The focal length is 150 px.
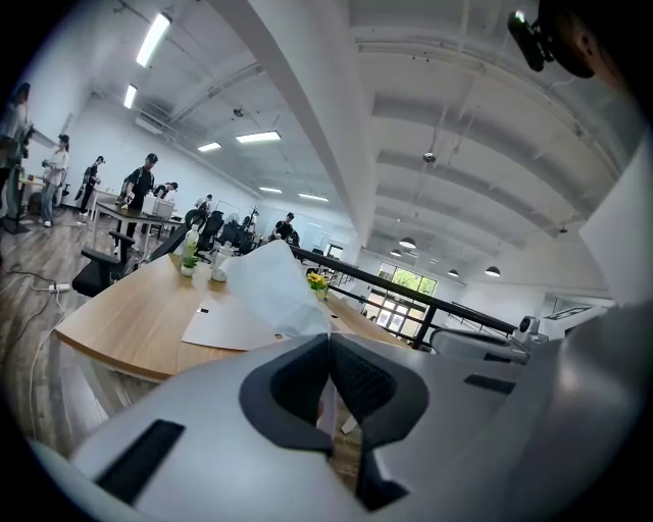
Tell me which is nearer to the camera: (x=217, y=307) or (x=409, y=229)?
(x=217, y=307)

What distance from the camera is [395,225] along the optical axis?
598.3 centimetres

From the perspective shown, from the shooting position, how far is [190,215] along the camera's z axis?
821mm

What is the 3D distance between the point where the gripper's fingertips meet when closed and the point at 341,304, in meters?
1.000

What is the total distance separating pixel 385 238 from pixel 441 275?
3012 millimetres

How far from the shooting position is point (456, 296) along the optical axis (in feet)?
18.400

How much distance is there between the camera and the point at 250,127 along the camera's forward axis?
295.1 centimetres

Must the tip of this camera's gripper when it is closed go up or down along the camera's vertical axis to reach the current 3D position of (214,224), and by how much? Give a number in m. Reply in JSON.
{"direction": "up", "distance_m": 0.742}

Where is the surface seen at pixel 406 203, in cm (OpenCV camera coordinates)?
(258.8, -188.7, 458.2)

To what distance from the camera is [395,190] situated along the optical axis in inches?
172.08

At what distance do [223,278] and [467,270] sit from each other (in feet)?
27.217

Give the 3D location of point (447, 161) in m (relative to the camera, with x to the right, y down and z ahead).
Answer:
(2.543, -2.114, 2.453)

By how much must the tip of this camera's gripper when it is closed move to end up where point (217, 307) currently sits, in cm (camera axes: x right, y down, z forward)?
(-38.6, 10.8, 34.3)

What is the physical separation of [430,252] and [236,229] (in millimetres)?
7199

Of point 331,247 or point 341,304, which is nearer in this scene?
point 341,304

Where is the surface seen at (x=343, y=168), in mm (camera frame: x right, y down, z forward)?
(215, -1280, 1950)

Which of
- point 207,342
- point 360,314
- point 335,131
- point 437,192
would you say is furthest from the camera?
point 437,192

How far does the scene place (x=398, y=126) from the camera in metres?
2.173

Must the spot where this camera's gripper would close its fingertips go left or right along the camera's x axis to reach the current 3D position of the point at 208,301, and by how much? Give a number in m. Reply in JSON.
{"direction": "left", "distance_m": 0.429}

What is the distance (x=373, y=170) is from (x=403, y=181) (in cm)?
97.4

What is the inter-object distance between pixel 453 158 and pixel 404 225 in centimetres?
372.9

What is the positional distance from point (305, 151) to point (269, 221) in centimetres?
317.3

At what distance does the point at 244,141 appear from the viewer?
2625 millimetres

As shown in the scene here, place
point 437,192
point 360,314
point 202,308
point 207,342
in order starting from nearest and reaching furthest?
point 207,342 → point 202,308 → point 360,314 → point 437,192

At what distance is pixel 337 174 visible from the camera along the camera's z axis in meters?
2.010

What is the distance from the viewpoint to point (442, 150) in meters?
2.235

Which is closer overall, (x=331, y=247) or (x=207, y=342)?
(x=207, y=342)
